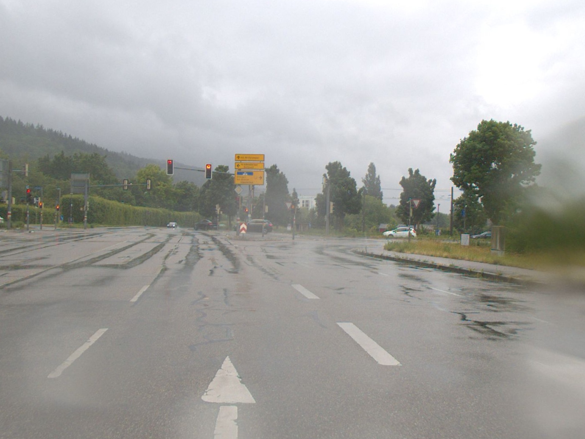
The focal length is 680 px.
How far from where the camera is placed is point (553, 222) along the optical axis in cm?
4360

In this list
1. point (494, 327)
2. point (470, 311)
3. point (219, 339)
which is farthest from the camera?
point (470, 311)

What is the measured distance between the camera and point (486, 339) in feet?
29.9

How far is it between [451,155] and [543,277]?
3743cm

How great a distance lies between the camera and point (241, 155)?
197 ft

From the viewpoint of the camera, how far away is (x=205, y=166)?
5963cm

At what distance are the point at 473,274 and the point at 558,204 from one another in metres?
24.8

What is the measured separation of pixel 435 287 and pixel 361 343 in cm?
895

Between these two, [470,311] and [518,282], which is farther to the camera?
[518,282]

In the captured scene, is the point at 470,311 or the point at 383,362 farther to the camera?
the point at 470,311

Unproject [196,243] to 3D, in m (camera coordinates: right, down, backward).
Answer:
(-8.36, 1.95, -59.73)

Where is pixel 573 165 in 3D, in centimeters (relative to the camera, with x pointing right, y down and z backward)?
(2324, -428, -5678)

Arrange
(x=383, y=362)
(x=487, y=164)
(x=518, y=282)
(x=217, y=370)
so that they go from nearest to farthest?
(x=217, y=370), (x=383, y=362), (x=518, y=282), (x=487, y=164)

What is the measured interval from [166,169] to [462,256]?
1394 inches

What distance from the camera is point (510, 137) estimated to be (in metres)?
51.4

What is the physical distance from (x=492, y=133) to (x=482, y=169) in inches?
130

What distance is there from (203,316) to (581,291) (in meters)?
9.54

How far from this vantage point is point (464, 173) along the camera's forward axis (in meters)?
52.8

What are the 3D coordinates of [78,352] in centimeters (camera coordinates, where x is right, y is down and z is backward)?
(-245, 146, -786)

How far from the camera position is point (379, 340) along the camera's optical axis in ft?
29.0

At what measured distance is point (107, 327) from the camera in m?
9.74

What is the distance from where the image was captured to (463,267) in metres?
23.8

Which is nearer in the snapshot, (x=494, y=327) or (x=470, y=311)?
(x=494, y=327)
